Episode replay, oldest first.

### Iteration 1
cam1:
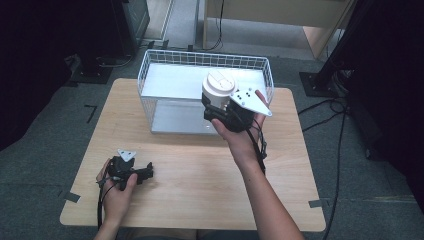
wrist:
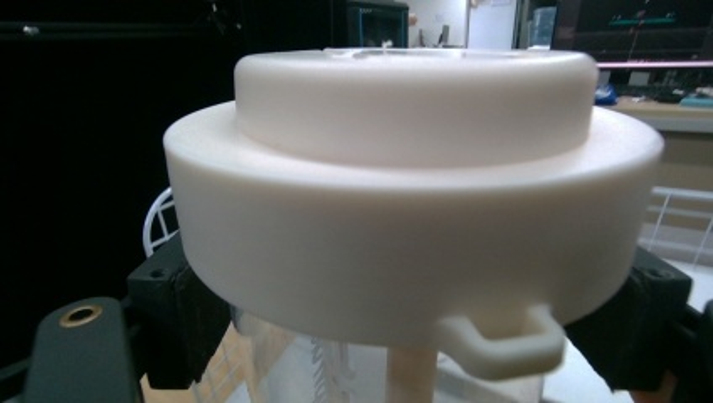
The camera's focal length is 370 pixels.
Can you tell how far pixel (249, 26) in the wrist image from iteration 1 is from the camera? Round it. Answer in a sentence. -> It's roughly 4 feet from the lens.

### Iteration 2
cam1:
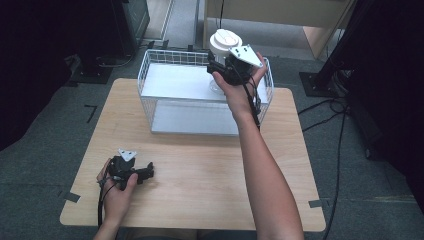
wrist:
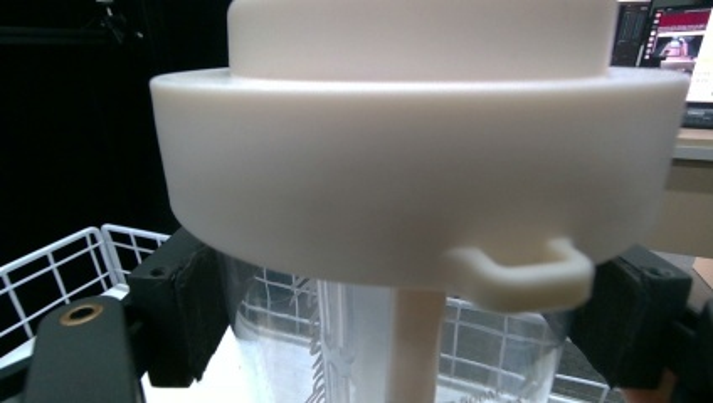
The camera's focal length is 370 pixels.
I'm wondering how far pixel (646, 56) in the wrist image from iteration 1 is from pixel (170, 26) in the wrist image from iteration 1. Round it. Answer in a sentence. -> It comes to 6 feet.
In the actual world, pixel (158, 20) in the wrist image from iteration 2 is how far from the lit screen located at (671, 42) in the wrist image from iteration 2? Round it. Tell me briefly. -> Around 6 feet.
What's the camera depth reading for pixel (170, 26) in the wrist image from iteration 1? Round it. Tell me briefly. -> Roughly 4 feet.
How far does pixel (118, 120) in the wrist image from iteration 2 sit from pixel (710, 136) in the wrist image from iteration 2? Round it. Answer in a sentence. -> My estimate is 6 feet.
